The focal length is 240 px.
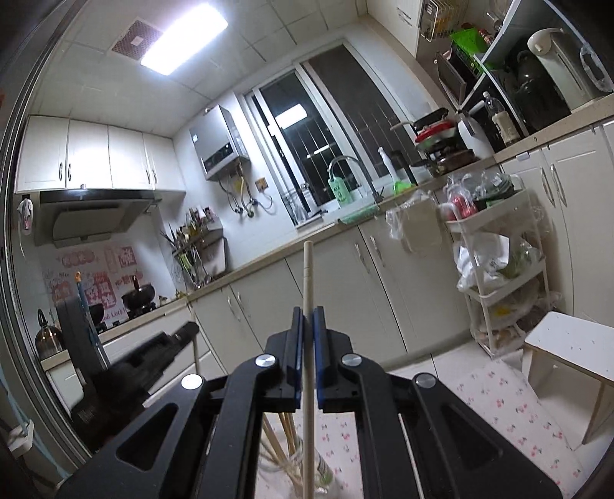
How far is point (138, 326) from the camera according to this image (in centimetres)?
95.3

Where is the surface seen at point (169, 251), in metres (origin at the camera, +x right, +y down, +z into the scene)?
(-1.244, -0.055, 1.841)

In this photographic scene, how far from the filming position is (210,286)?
4.186 feet

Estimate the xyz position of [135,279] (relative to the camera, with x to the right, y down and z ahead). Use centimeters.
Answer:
(-99.6, 12.8, 108.5)

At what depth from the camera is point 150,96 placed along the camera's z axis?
119.5 cm

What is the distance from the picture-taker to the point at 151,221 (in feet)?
6.035

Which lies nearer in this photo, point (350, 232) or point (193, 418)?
point (193, 418)

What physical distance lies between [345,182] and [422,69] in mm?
1070

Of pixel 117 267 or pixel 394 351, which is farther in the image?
pixel 117 267

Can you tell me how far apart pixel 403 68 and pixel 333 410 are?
1.953 m

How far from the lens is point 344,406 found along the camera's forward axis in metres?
0.066

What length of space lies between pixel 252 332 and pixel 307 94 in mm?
1814

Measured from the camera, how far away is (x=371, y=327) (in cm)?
105.5

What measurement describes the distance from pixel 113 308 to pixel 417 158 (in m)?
2.430

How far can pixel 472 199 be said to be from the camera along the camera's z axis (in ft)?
2.163

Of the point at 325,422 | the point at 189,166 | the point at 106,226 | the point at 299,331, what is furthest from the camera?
the point at 189,166

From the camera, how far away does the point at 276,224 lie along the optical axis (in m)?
1.695

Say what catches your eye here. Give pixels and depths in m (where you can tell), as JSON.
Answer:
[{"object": "glass holder", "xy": [322, 476]}, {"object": "white trolley", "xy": [499, 269], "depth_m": 0.599}, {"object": "white stool", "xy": [572, 346]}, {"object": "pale chopstick", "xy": [308, 269]}]
